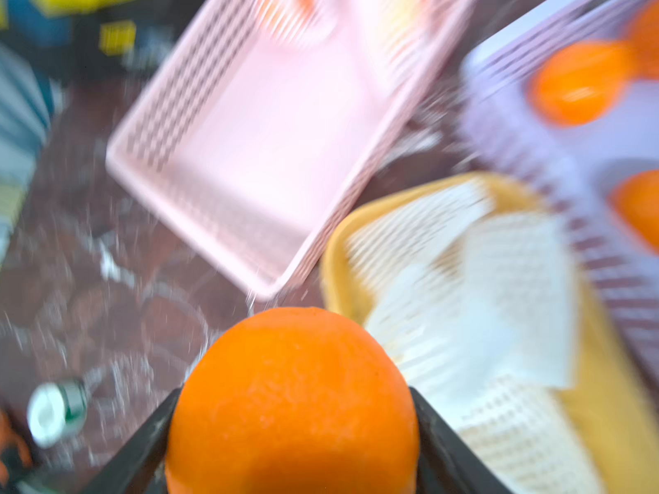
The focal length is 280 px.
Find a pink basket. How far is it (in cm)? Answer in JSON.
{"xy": [253, 139], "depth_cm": 35.5}
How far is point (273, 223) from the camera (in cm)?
32.1
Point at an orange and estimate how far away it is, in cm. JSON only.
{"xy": [294, 417], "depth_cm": 6.2}
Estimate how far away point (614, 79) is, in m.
0.218
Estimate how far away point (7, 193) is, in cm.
49.8
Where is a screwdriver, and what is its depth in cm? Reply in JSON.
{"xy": [11, 458], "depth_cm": 32.6}
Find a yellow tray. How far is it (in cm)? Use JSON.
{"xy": [607, 408], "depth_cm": 17.6}
